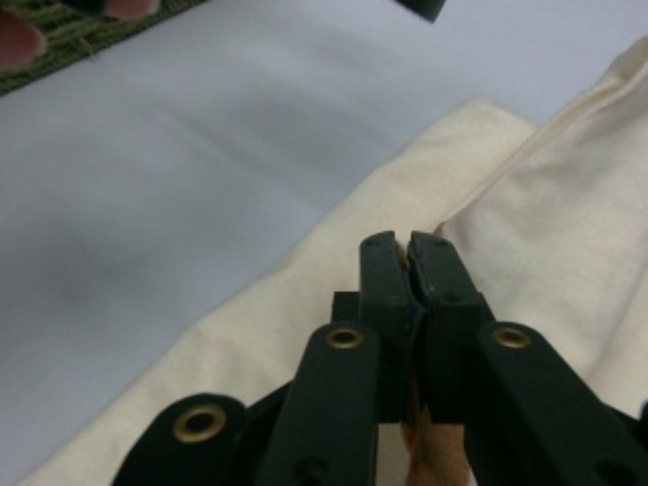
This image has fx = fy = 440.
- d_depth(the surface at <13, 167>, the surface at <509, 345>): 13 centimetres
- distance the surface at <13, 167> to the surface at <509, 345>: 21 centimetres
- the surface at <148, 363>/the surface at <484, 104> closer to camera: The surface at <148, 363>
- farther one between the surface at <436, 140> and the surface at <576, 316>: The surface at <436, 140>
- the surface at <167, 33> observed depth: 25 centimetres
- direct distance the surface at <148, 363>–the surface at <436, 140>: 13 centimetres
